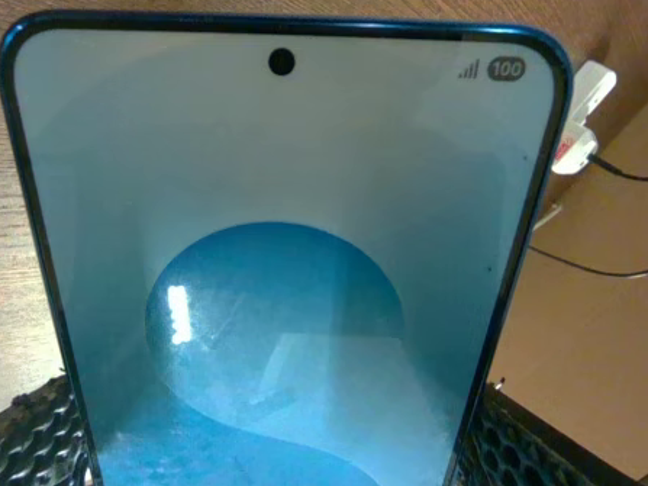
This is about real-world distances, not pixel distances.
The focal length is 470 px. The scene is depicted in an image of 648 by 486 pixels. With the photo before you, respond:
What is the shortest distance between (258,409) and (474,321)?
4.1cm

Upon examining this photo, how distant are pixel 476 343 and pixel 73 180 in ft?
0.218

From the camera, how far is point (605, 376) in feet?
2.592

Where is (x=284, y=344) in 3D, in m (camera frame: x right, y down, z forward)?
(-0.007, 0.017, 0.079)

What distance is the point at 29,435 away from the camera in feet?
0.236

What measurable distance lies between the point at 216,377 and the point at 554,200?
890 mm

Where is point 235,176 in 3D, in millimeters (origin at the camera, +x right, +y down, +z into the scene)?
(-12, -9, 62)

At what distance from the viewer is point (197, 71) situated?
5.5cm

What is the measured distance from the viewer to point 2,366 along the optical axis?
242mm

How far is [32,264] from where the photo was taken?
8.26 inches

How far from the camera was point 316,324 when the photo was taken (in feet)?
0.251

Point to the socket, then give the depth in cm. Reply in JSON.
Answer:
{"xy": [584, 112], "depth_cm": 52.9}

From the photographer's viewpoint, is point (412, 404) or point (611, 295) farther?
point (611, 295)

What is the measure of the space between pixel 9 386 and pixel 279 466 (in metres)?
0.242

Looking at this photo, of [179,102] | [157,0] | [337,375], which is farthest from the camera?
[157,0]

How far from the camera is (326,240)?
68 millimetres

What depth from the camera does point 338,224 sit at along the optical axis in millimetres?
67

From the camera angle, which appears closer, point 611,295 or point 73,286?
point 73,286
